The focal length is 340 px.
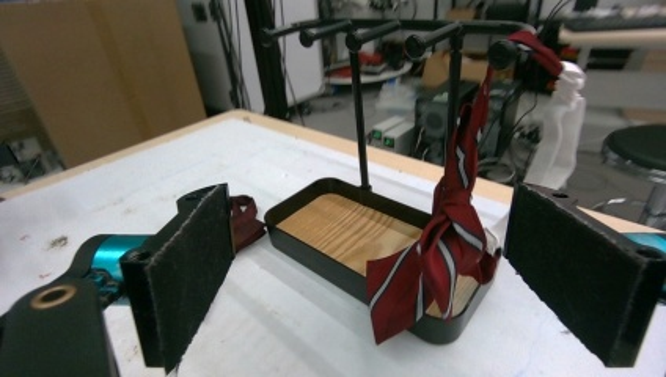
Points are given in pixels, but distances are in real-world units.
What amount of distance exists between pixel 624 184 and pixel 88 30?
2.45 metres

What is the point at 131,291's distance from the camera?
6.2cm

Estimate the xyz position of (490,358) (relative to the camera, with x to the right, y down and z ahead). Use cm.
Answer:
(10.4, 11.3, 22.3)

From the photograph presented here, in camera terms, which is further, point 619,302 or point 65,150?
point 65,150

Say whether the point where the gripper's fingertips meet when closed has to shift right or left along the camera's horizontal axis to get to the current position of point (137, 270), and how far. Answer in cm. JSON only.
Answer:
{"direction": "left", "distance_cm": 4.4}

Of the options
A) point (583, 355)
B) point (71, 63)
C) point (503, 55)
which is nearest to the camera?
point (503, 55)

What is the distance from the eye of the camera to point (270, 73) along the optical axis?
1431 millimetres

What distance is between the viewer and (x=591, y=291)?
70 millimetres

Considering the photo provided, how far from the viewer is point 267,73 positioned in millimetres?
1429

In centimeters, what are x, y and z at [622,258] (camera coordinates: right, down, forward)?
(5.3, 1.3, 6.3)

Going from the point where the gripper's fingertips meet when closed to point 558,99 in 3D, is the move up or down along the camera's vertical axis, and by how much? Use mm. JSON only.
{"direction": "up", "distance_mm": 52}

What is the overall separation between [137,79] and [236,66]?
0.70 metres

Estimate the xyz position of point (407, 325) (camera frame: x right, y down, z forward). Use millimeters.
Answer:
(46, 84, 208)

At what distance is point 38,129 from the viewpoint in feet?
6.34

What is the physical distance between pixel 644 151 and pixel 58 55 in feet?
7.13

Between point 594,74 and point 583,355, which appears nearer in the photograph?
point 583,355

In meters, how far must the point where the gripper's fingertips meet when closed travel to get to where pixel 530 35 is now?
0.13

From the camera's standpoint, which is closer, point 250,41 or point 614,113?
point 250,41

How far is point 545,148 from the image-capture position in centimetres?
18.6

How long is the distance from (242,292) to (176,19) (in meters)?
1.92

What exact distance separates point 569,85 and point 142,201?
45.5 centimetres

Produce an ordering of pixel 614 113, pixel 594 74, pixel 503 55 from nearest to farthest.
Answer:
pixel 503 55, pixel 594 74, pixel 614 113

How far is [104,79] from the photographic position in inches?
65.06

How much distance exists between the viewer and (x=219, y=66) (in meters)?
2.13

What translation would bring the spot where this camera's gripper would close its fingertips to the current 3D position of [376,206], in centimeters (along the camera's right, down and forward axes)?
(3.6, 1.3, 24.0)

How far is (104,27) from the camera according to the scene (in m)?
1.58

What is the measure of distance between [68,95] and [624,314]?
205.9cm
